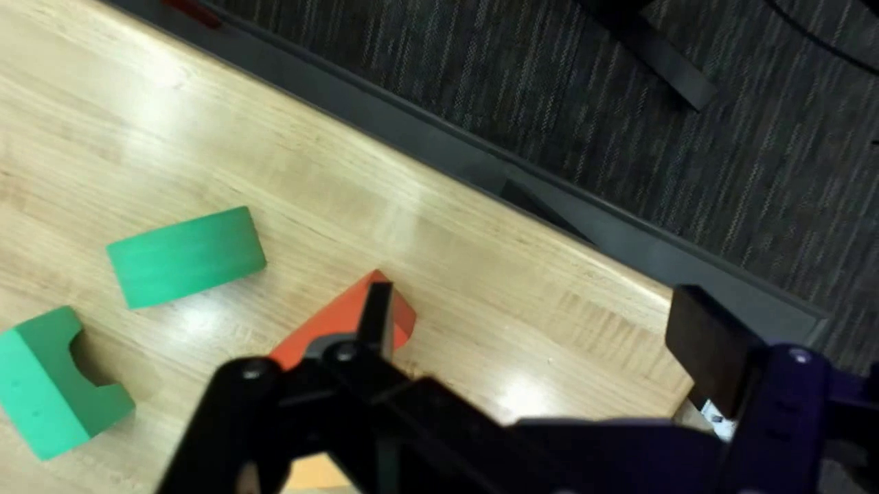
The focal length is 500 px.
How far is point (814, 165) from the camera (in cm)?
119.4
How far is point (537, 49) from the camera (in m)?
1.180
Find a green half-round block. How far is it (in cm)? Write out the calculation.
Position in the image: (184, 258)
Endpoints: (176, 224), (198, 291)
Apparent size = sqrt((198 - 176)^2 + (291 - 224)^2) = 71 px
True size: about 3.5 cm
Distance = focal length * true size / apparent size = 500 * 3.5 / 71 = 24.6 cm
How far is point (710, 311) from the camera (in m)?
0.138
